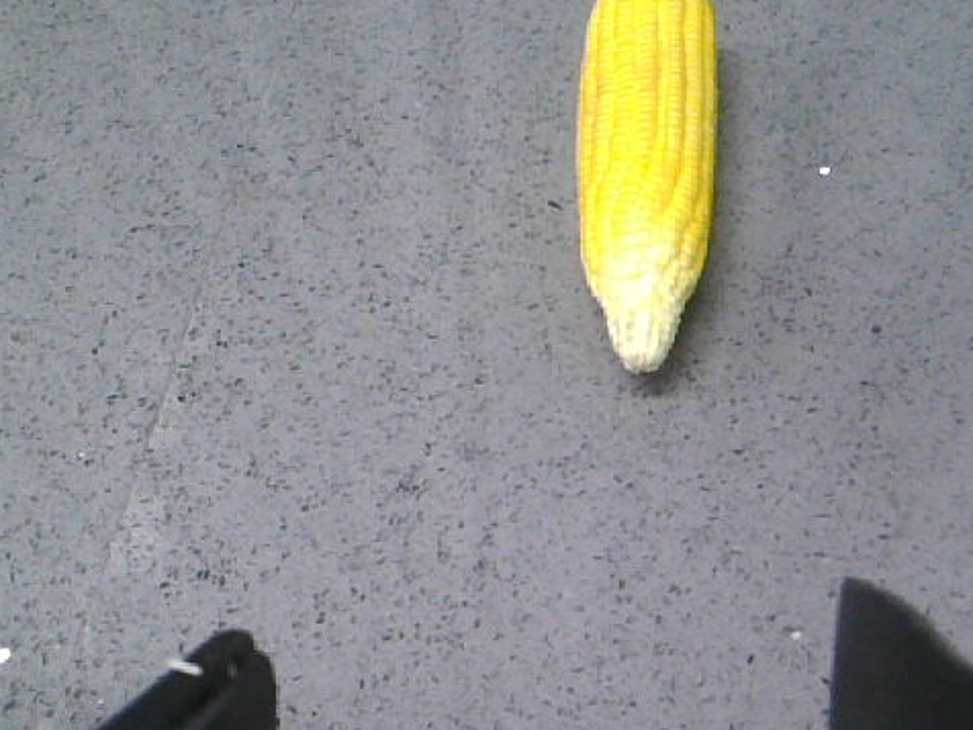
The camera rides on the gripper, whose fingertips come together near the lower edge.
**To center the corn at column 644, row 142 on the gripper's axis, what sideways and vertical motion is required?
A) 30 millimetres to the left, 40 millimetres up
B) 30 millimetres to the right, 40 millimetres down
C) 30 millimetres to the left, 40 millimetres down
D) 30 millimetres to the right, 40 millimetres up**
D)

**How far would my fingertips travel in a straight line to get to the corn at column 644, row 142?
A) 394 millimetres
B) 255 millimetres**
B)

